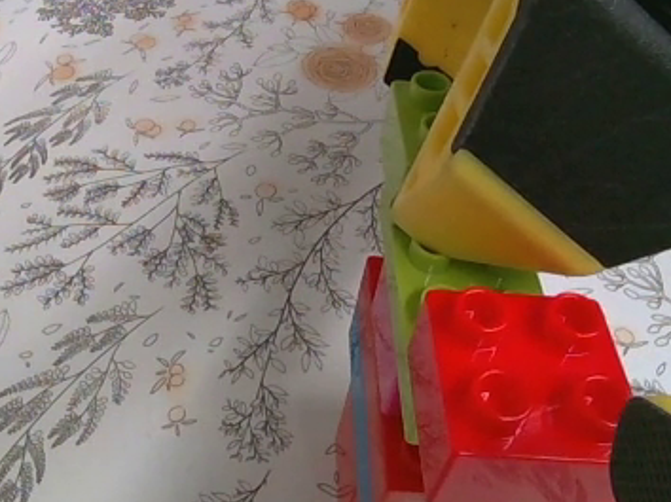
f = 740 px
Is the lime-green studded brick @ 417,269 at a distance of less than 18 cm from the tips of the gripper fingers? (Y/N)
=> Y
What is the lateral distance, with direction, from the gripper tips to the red two-by-two studded plastic brick @ 520,381?
=> 4.4 cm right
Compute the distance along the gripper's forward axis from the finger tips to the red two-by-two studded plastic brick @ 520,381.
=> 2.4 cm
